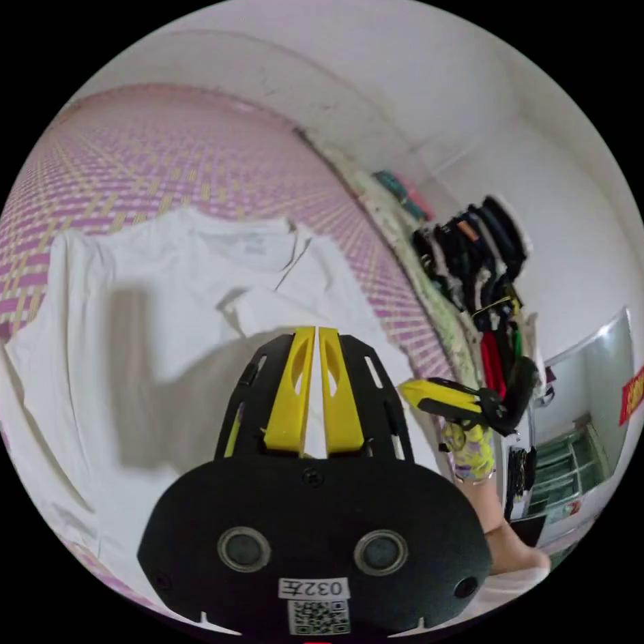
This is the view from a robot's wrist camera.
### Calculate the distance from the spot at (254, 162) to the spot at (351, 419). Answer in inches.
22 inches

### Calculate the distance from the spot at (230, 329) to the spot at (457, 253). Answer in inches.
28 inches

### Calculate the distance from the spot at (320, 194) to the spot at (257, 214). Answer in inches.
13 inches

### How far from the camera would you say the spot at (254, 162) is? Answer in inches.
14 inches

